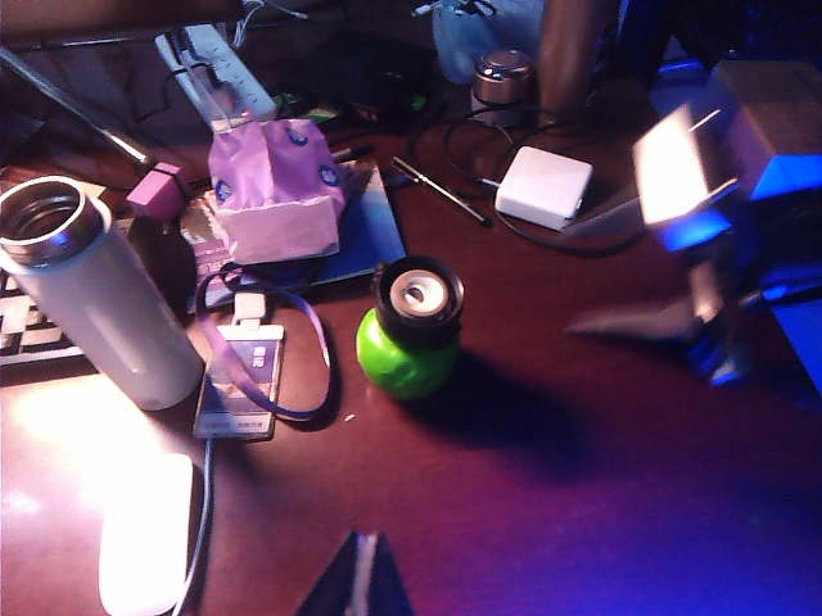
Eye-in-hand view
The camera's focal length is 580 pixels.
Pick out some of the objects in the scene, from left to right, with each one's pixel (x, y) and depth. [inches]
- keyboard: [27, 335], 19.6 in
- silver thermos bottle: [62, 245], 12.9 in
- pink cube: [163, 193], 23.0 in
- white power strip: [221, 89], 25.6 in
- ID card with lanyard: [235, 276], 21.4 in
- pink paper bag: [276, 184], 19.6 in
- pen: [351, 153], 25.7 in
- blue book: [369, 231], 22.9 in
- green bottle: [409, 344], 16.3 in
- white power adapter: [543, 188], 22.8 in

